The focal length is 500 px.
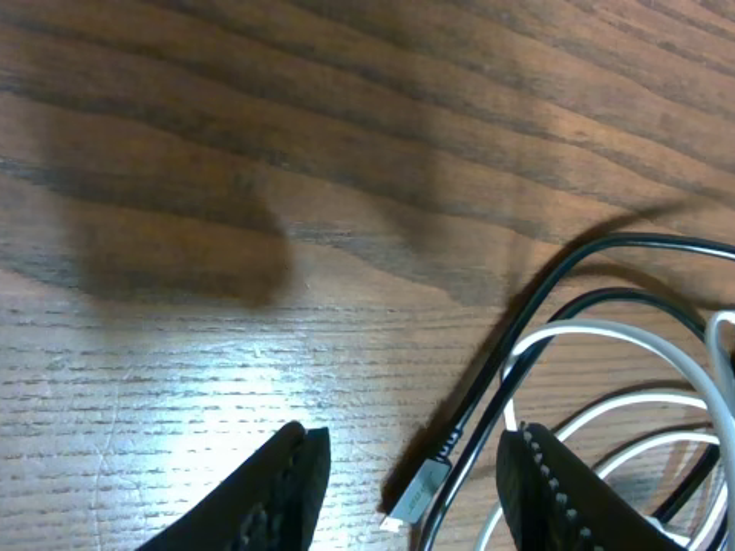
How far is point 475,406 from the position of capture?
5.59 inches

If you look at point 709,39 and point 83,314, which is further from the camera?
point 709,39

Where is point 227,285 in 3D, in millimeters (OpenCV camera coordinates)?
(-31, 2, 116)

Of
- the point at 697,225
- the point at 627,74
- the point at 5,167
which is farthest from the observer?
the point at 697,225

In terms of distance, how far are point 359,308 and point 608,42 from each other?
96 millimetres

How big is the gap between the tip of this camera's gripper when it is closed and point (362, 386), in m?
0.04

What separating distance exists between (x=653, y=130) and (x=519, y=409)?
0.09 meters

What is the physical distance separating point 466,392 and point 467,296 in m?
0.03

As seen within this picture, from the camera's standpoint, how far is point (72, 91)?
0.10 metres

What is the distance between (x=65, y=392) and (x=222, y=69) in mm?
76

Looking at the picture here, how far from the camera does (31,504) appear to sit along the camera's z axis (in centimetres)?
11.7

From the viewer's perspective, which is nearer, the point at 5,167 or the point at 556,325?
the point at 5,167

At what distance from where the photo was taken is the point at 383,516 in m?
0.15

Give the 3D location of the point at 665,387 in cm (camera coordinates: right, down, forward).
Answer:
(10.8, 4.1, 16.9)

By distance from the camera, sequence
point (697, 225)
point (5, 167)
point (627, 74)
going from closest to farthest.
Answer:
point (5, 167), point (627, 74), point (697, 225)

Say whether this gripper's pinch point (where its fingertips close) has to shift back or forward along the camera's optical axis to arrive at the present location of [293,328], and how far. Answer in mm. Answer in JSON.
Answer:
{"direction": "forward", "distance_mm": 28}

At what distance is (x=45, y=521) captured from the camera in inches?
4.67

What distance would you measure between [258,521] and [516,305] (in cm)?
9.5

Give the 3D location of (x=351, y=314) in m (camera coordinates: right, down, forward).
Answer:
(-0.004, 0.010, 0.126)

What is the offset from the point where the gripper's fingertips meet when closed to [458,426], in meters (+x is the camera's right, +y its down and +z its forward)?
(0.018, 0.010, 0.046)

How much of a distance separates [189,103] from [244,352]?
0.184 feet

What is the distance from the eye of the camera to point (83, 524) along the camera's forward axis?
121mm

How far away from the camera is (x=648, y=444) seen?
0.17 m

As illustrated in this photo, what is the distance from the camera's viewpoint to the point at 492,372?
141 mm

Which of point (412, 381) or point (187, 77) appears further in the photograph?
point (412, 381)

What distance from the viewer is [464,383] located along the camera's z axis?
14.2 cm

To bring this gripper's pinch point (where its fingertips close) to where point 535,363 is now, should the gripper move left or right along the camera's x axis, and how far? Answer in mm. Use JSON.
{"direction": "right", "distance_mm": 43}
